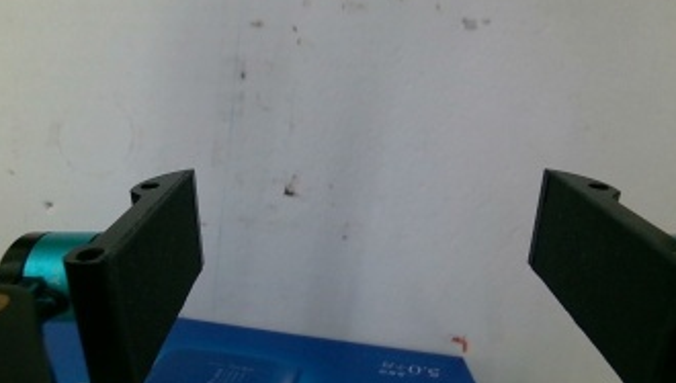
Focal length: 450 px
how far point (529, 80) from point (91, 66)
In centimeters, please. 26.6 centimeters
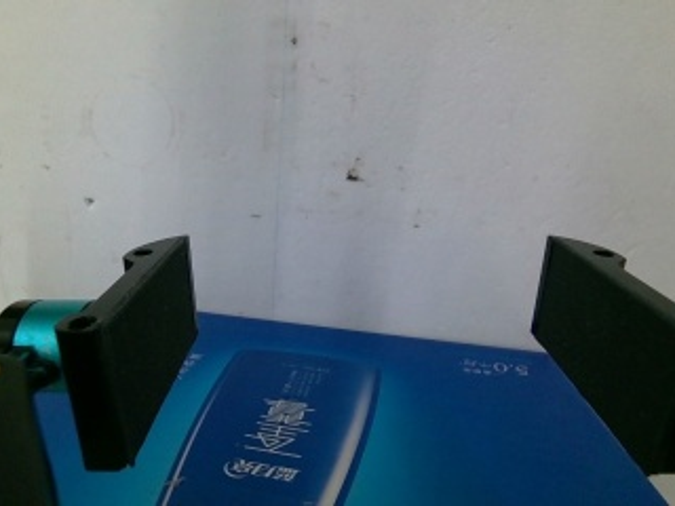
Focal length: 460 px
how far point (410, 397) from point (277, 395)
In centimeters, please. 5.4 centimeters
